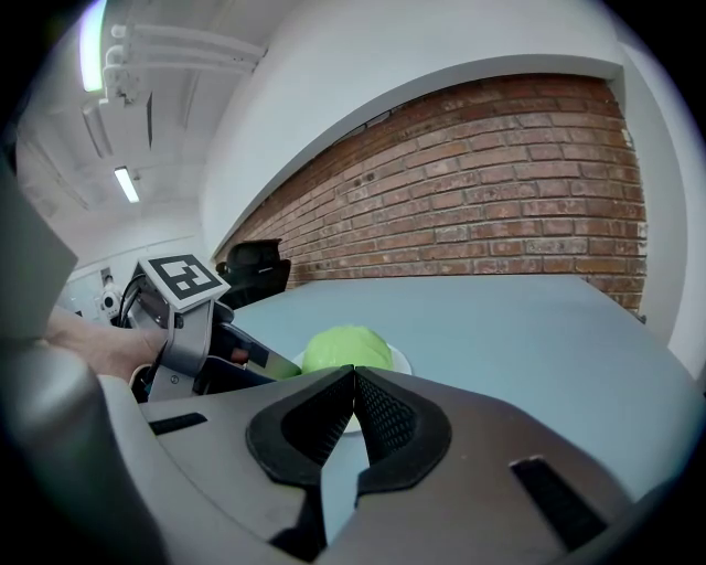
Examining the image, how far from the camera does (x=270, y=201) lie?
1111 millimetres

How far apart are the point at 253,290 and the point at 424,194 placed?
2.948ft

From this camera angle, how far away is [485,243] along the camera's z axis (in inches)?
17.56

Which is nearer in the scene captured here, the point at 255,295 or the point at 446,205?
the point at 446,205

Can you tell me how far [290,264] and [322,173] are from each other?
59.4cm

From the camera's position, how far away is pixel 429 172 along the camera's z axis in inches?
19.21

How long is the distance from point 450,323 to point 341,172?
0.76 meters

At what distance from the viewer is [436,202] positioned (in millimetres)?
507

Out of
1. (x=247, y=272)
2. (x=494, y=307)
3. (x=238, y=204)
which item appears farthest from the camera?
(x=238, y=204)

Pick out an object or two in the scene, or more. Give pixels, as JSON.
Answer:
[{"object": "cabbage", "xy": [344, 347]}]

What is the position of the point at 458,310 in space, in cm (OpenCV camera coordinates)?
(21.3, 5.9, 31.0)

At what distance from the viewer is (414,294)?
454mm

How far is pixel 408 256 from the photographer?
62.2cm

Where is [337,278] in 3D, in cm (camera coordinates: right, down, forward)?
(-9.8, -1.9, 89.4)

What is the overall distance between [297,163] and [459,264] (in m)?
0.89

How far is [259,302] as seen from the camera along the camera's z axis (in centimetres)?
71.4

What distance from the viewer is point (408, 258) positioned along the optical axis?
0.62 metres

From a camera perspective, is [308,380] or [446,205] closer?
[308,380]
